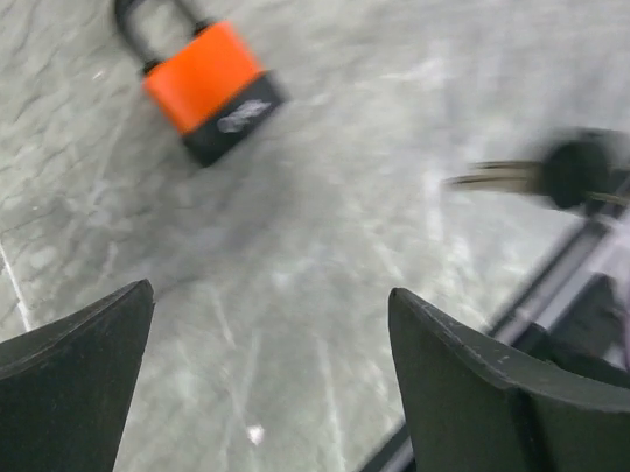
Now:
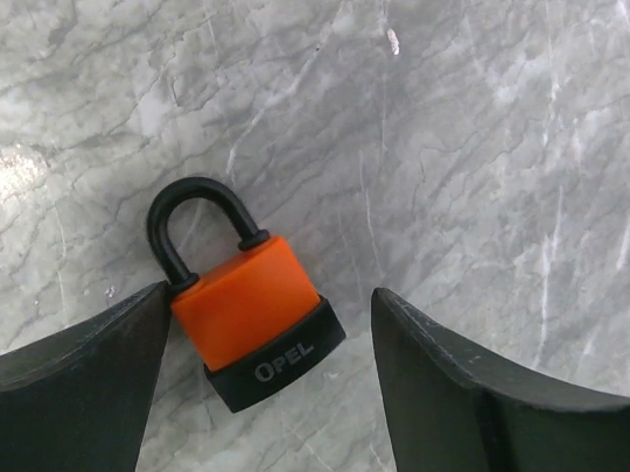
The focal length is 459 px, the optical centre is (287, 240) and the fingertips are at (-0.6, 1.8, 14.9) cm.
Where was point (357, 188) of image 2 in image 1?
[289, 1]
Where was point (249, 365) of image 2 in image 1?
[211, 121]
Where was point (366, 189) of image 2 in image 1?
[296, 2]
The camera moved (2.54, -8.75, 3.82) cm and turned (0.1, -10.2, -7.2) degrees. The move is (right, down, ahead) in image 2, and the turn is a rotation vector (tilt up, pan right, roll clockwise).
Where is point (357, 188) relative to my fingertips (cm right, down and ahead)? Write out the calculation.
Match in image 1: (289, 1)
Lens distortion: small
Without the rotation = (289, 1) rotated by (-0.1, 10.2, 7.2) degrees = (402, 4)
Disparity in y = 4 - 188 = -184 px
Pixels from centre = 4 - 240 = -236 px
Depth = (focal length × move down - pixels from centre × move ahead) / disparity = (459 × (-8.75) - (-236) × 3.82) / (-184) = (-4016.25 - (-901.52)) / (-184) = -3114.73 / (-184) = 16.9 cm
Right of the camera = (x - centre x) × depth / focal length = (357 - 287) × 16.9 / 459 = 2.6 cm
Down from the camera = (y - centre y) × depth / focal length = (188 - 240) × 16.9 / 459 = -1.9 cm
Offset = (right, down, depth) - fingertips = (2.6, -1.9, 16.9) - (-0.6, 1.8, 14.9) = (3.2, -3.7, 2.0) cm
Between the fingers? no
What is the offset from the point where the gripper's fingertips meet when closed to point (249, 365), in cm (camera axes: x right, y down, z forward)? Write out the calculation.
Match in image 1: (211, 121)
Lens distortion: small
Without the rotation = (211, 121) rotated by (-0.1, 10.2, 7.2) degrees = (308, 120)
Disparity in y = 120 - 365 = -245 px
Pixels from centre = 120 - 240 = -120 px
Depth = (focal length × move down - pixels from centre × move ahead) / disparity = (459 × (-8.75) - (-120) × 3.82) / (-245) = (-4016.25 - (-458.4)) / (-245) = -3557.85 / (-245) = 14.5 cm
Right of the camera = (x - centre x) × depth / focal length = (249 - 287) × 14.5 / 459 = -1.2 cm
Down from the camera = (y - centre y) × depth / focal length = (365 - 240) × 14.5 / 459 = 3.9 cm
Offset = (right, down, depth) - fingertips = (-1.2, 3.9, 14.5) - (-0.6, 1.8, 14.9) = (-0.6, 2.1, -0.4) cm
Between the fingers? maybe
